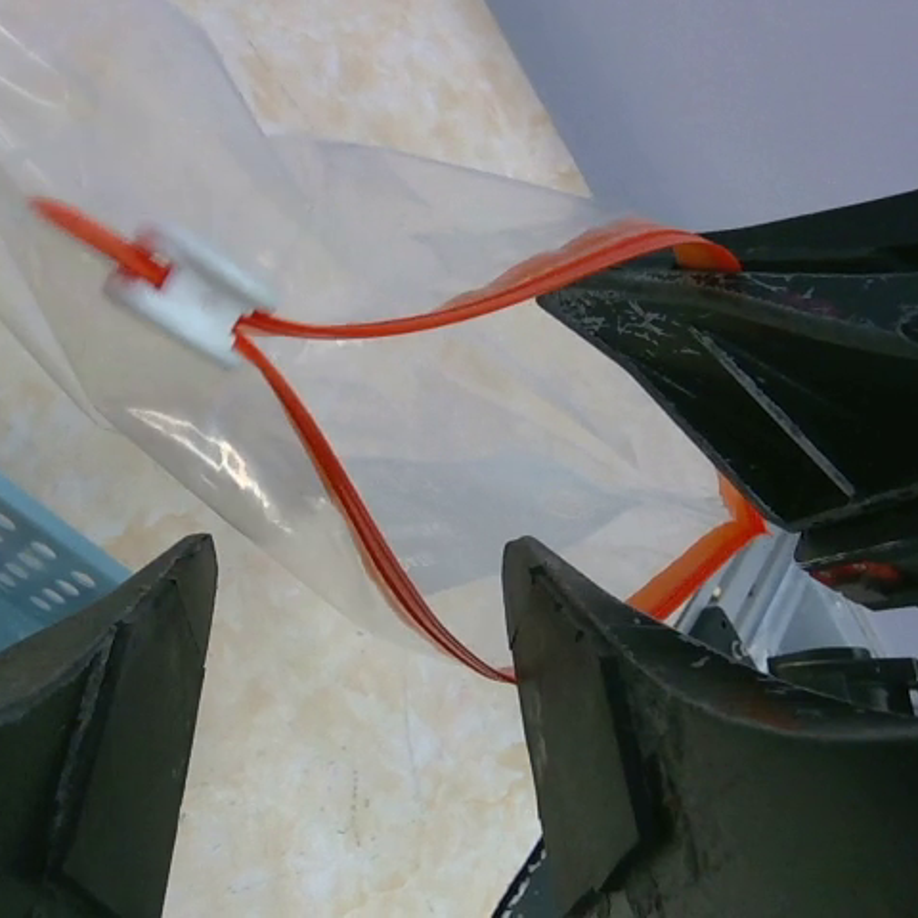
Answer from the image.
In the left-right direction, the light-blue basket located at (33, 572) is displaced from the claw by 4 inches left.
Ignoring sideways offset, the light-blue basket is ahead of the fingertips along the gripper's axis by 2 inches.
